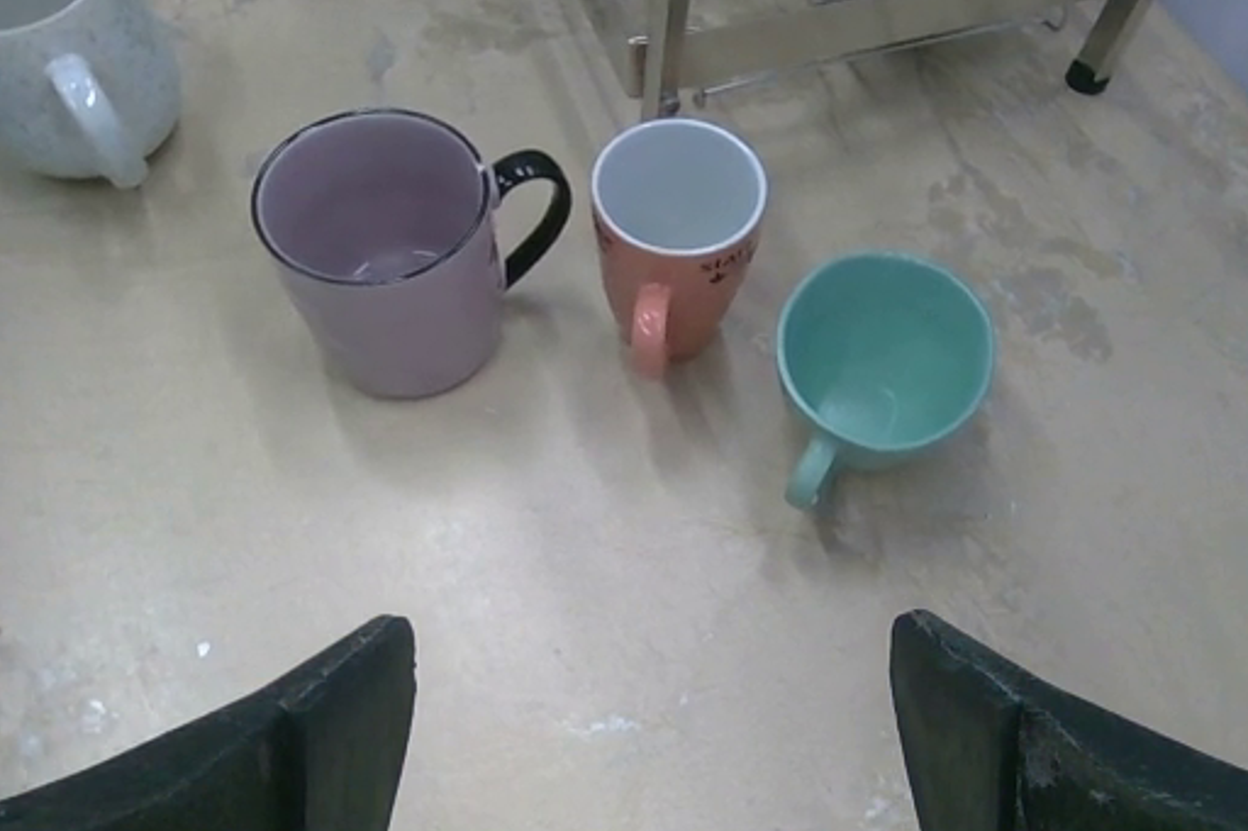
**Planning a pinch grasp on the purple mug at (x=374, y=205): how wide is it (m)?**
0.101 m

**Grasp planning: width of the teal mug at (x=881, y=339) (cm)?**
8.2 cm

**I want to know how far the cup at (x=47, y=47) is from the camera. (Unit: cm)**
39.4 cm

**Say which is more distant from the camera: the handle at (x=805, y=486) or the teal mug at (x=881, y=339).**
the teal mug

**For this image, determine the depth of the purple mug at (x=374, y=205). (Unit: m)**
0.408 m

